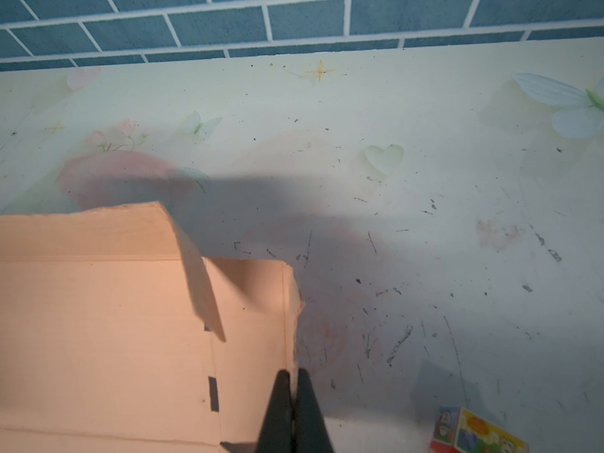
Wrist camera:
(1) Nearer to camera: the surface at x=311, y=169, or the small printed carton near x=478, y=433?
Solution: small printed carton near x=478, y=433
